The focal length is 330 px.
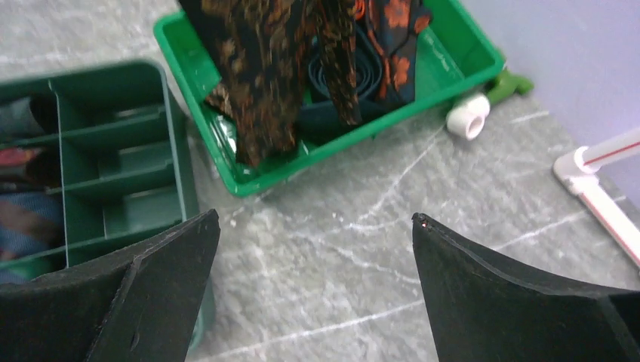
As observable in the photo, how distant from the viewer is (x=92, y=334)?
7.1cm

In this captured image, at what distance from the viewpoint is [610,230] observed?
0.411 m

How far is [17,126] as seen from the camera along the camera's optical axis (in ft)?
1.099

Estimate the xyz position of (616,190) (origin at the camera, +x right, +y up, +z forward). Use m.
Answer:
(0.397, -0.015, 0.441)

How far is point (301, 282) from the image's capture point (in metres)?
0.382

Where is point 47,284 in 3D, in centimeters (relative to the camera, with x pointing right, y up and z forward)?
(-6.0, -2.3, 6.9)

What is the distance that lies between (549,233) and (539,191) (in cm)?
5.5

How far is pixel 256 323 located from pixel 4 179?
28.5cm

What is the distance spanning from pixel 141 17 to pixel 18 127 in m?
0.224

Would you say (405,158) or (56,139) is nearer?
(56,139)

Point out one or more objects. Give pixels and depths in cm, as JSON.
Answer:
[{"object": "tray", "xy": [362, 136], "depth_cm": 37.1}]

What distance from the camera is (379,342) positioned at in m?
0.370

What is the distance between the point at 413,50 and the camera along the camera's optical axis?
447 millimetres

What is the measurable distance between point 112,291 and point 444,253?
9.5 cm

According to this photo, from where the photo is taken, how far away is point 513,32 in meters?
0.451

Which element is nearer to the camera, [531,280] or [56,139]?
[531,280]

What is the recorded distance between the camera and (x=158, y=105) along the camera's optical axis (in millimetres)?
417

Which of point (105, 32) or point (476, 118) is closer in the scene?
point (476, 118)
